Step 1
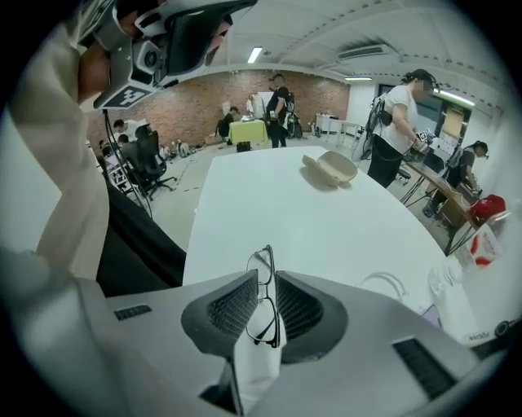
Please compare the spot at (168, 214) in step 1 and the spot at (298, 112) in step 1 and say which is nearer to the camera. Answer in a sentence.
Of the spot at (168, 214) in step 1 and the spot at (298, 112) in step 1, the one in front from the camera's view is the spot at (168, 214) in step 1.
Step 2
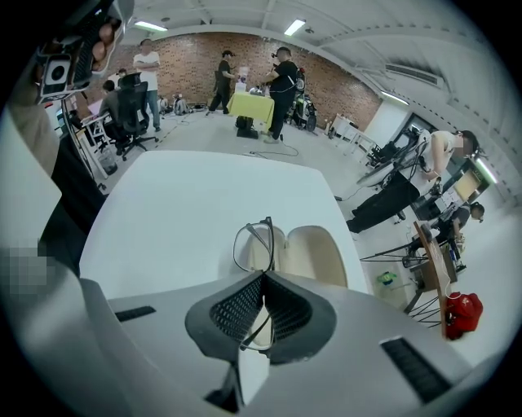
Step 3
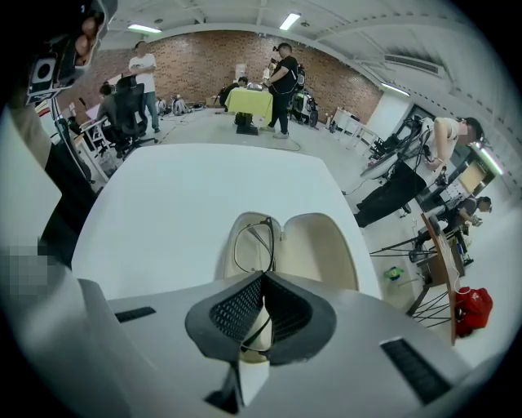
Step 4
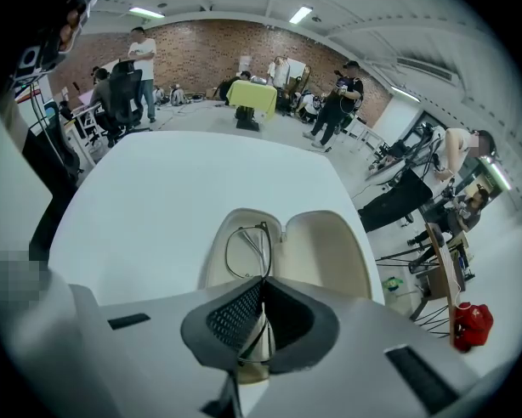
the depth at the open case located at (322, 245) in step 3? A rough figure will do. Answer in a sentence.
The camera sees the open case located at (322, 245) in step 3 at a depth of 17 cm.
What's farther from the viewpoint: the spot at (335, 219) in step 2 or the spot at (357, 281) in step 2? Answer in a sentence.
Given the spot at (335, 219) in step 2 and the spot at (357, 281) in step 2, the farther one from the lens is the spot at (335, 219) in step 2.
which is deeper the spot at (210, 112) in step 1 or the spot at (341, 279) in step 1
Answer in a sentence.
When the spot at (210, 112) in step 1 and the spot at (341, 279) in step 1 are compared by camera distance, the farther is the spot at (210, 112) in step 1.
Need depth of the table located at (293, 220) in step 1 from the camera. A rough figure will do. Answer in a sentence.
The z-distance from the camera to the table located at (293, 220) in step 1 is 26 cm.
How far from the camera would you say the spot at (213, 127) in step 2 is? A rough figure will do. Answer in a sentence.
The spot at (213, 127) in step 2 sits 216 cm from the camera.
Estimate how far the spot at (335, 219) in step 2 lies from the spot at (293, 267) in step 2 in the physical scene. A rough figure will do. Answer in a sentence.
Measured point to point, the spot at (293, 267) in step 2 and the spot at (335, 219) in step 2 are 19 cm apart.
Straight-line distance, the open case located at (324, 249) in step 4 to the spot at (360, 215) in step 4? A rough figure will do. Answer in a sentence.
The distance from the open case located at (324, 249) in step 4 to the spot at (360, 215) in step 4 is 169 cm.
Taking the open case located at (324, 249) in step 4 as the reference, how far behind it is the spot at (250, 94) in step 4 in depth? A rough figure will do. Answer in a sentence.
The camera's distance to the spot at (250, 94) in step 4 is greater than its distance to the open case located at (324, 249) in step 4 by 133 cm.
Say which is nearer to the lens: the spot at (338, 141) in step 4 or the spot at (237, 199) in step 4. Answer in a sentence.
Comparing how far the spot at (338, 141) in step 4 and the spot at (237, 199) in step 4 are from the camera, the nearer is the spot at (237, 199) in step 4.
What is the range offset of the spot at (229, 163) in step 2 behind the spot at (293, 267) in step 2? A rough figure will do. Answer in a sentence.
Depth-wise, the spot at (229, 163) in step 2 exceeds the spot at (293, 267) in step 2 by 14 cm.
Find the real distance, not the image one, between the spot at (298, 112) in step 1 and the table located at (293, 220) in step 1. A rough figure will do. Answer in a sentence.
The estimated distance from the table located at (293, 220) in step 1 to the spot at (298, 112) in step 1 is 553 cm.
